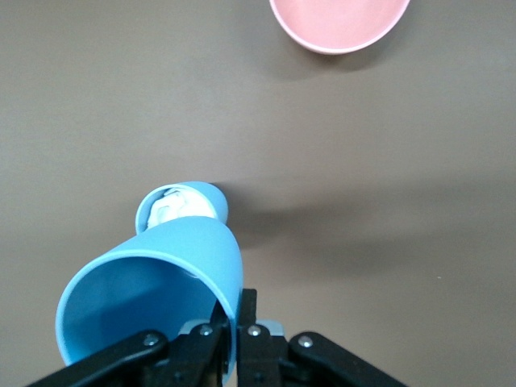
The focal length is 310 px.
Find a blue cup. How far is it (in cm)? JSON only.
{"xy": [160, 281], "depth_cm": 20.5}
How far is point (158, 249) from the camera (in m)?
0.123
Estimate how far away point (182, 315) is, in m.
0.202
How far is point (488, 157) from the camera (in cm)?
35.0
